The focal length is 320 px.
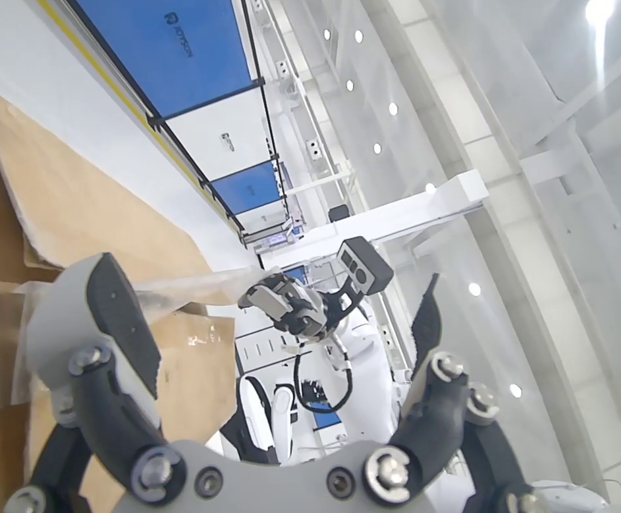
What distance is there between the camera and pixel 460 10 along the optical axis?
6619mm

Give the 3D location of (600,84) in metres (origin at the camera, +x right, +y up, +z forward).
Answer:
(4.589, 2.708, 5.020)

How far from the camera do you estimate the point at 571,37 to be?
5143 mm

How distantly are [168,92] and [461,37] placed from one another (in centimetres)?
704.1

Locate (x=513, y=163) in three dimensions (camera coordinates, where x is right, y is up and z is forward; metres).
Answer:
(4.307, 1.966, 7.026)

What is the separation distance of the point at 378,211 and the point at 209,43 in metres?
5.62

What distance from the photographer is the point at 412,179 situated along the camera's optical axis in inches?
322.14

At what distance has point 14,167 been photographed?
0.14m

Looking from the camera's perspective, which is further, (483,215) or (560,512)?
(483,215)

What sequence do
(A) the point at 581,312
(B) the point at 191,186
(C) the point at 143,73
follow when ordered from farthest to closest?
(A) the point at 581,312 > (B) the point at 191,186 > (C) the point at 143,73

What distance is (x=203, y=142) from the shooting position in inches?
129.77

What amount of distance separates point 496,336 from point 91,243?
8450mm

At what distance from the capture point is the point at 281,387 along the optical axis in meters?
2.22

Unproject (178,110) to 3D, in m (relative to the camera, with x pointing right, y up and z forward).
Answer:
(-1.210, 1.352, 2.778)

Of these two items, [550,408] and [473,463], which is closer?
[473,463]

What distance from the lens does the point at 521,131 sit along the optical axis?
22.700ft

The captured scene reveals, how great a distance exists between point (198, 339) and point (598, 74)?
7239mm

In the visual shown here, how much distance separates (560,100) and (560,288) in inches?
140.22

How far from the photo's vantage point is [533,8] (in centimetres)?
546.4

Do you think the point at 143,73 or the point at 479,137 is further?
the point at 479,137

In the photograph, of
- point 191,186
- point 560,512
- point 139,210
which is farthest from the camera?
point 191,186

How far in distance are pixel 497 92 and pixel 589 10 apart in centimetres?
234.8

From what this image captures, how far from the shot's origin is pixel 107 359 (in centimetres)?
7.0
